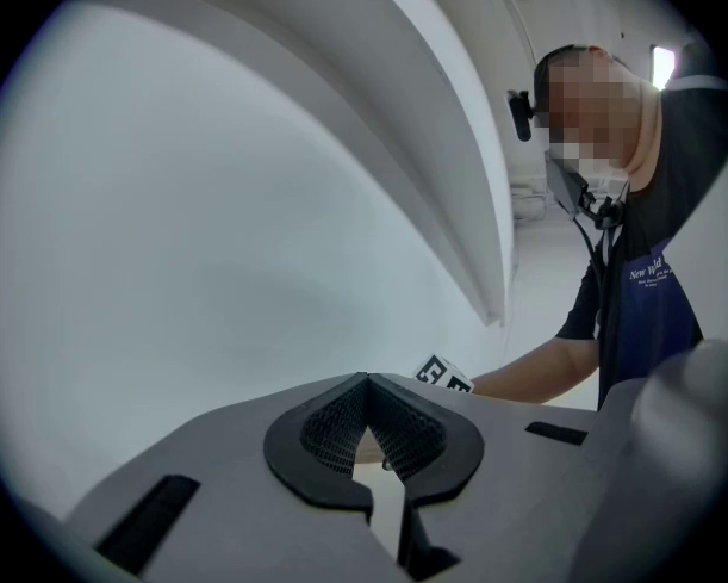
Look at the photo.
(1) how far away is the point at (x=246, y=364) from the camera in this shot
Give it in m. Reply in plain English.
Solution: The camera is separated from the point at (x=246, y=364) by 0.19 metres.
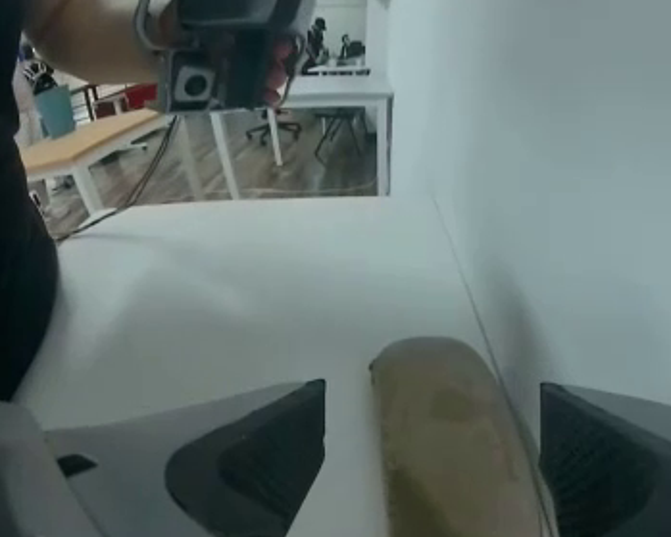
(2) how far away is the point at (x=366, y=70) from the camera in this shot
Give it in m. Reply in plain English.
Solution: The camera is separated from the point at (x=366, y=70) by 2.76 metres.
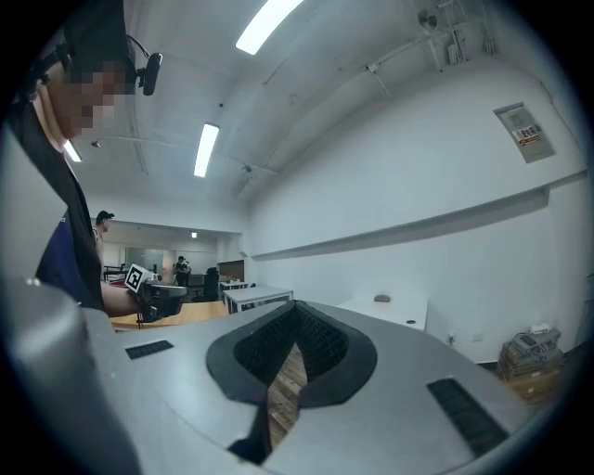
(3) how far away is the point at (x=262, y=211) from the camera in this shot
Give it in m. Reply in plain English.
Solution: The camera is separated from the point at (x=262, y=211) by 3.45 metres.
